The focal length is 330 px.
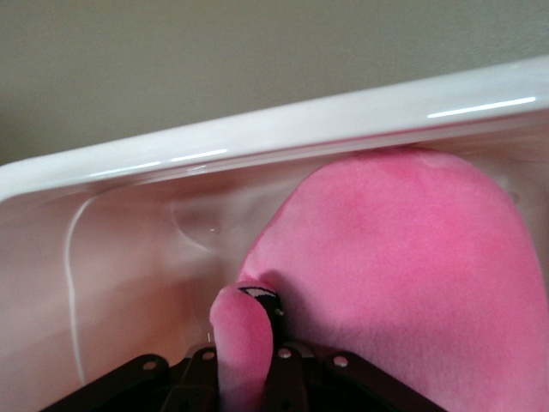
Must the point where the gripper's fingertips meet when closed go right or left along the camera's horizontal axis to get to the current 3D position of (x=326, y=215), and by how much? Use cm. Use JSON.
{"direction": "right", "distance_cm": 3.3}

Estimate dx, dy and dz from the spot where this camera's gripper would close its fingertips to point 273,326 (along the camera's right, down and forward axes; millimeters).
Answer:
(9, -11, -27)

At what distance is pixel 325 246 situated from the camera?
142 mm

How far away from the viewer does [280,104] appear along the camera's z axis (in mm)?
234

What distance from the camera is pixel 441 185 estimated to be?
142mm

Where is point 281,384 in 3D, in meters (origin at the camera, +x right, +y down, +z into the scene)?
(0.001, 0.050, 0.094)

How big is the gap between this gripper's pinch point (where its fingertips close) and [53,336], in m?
0.101

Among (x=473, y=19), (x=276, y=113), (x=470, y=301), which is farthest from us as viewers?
(x=473, y=19)

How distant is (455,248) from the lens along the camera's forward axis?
0.134 meters

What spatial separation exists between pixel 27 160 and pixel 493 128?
16.2 cm

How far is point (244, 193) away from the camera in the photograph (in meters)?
0.257

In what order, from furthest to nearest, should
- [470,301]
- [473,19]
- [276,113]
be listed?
[473,19]
[470,301]
[276,113]

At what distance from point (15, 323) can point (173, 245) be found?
0.428 ft

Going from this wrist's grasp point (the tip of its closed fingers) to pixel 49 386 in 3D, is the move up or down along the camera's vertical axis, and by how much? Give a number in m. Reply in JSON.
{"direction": "down", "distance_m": 0.028}

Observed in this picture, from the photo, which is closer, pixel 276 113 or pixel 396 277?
pixel 276 113

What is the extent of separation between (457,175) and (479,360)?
74 millimetres

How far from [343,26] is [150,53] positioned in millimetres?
145

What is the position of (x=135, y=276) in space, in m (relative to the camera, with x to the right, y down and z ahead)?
(-0.101, 0.049, 0.236)

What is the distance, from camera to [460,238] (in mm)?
135

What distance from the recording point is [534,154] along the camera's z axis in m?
0.200

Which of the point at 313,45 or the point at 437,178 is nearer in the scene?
the point at 437,178

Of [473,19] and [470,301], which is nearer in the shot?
[470,301]

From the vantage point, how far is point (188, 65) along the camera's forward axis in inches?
9.69

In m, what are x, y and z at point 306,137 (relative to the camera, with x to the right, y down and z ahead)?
(0.009, -0.021, 0.099)

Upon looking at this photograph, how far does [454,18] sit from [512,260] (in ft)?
0.497

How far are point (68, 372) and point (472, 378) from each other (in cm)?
18.8

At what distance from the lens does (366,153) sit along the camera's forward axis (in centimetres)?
15.1
